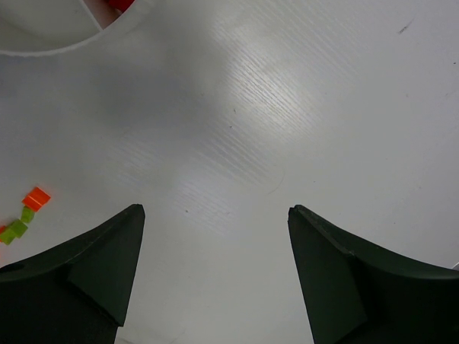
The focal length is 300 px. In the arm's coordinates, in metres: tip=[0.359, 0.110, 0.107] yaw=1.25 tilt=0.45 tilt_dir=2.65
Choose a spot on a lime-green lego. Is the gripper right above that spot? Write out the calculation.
Lime-green lego: at (28, 214)
Going straight down, the gripper lands at: (204, 134)
Error right in the image ≈ -0.162 m
Error up in the image ≈ -0.068 m
Image right, in the arm's axes = (cos(yaw), sin(yaw)) = (cos(1.25), sin(1.25)) = (0.315, 0.949)
Image up, in the arm's axes = (-sin(yaw), cos(yaw)) = (-0.949, 0.315)
Move = error right × image right + error up × image up = -0.162 × (0.315, 0.949) + (-0.068) × (-0.949, 0.315) = (0.014, -0.175) m
Target = tip + move = (0.359, 0.110) + (0.014, -0.175) = (0.373, -0.065) m
Length of the move = √(0.014² + (-0.175)²) = 0.176 m
Lined up (within 0.02 m)? 0.176 ≥ 0.02, so no
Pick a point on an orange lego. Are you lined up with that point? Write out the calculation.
Orange lego: at (36, 197)
Going straight down, the gripper lands at: (204, 134)
Error right in the image ≈ -0.153 m
Error up in the image ≈ -0.053 m
Image right, in the arm's axes = (cos(yaw), sin(yaw)) = (cos(1.25), sin(1.25)) = (0.315, 0.949)
Image up, in the arm's axes = (-sin(yaw), cos(yaw)) = (-0.949, 0.315)
Move = error right × image right + error up × image up = -0.153 × (0.315, 0.949) + (-0.053) × (-0.949, 0.315) = (0.002, -0.162) m
Target = tip + move = (0.359, 0.110) + (0.002, -0.162) = (0.361, -0.052) m
Length of the move = √(0.002² + (-0.162)²) = 0.162 m
Lined up (within 0.02 m)? 0.162 ≥ 0.02, so no
